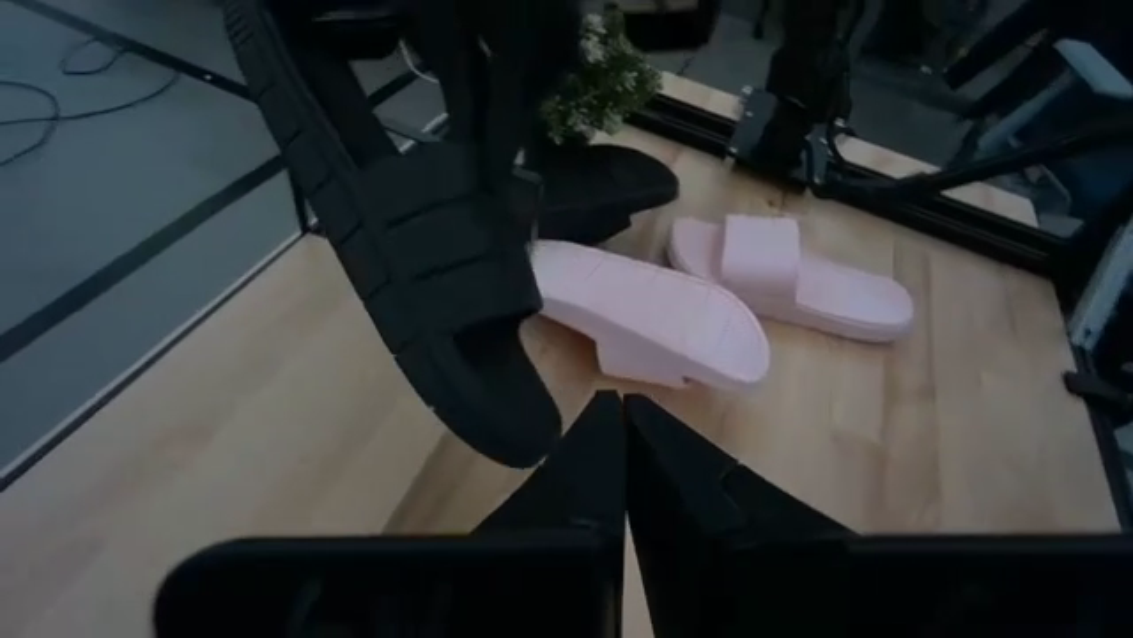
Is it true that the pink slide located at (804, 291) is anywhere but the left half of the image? Yes.
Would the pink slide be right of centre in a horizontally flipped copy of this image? No.
